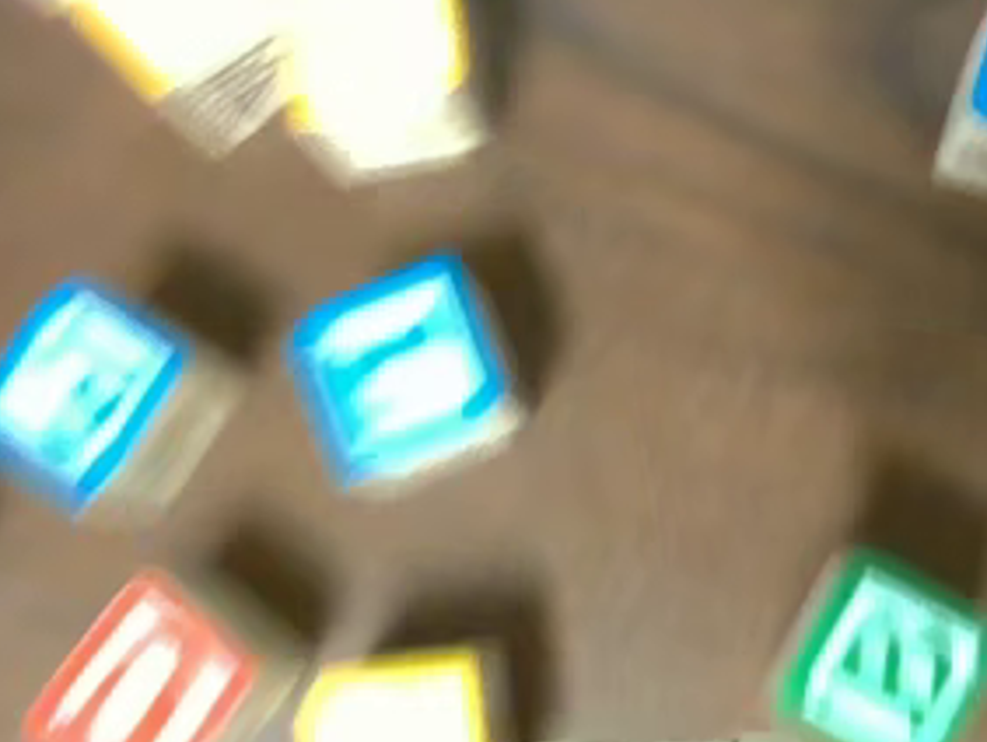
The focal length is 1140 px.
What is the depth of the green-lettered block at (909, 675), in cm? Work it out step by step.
True size ~ 3.2 cm
Endpoints: (803, 622), (975, 708)
Size in pixels = sqrt((975 - 803)**2 + (708 - 622)**2) = 192 px
Depth = focal length * true size / size in pixels = 1140 * 3.2 / 192 = 19.0 cm
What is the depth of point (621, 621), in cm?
22.7
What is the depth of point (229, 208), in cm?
23.9
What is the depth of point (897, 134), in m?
0.230
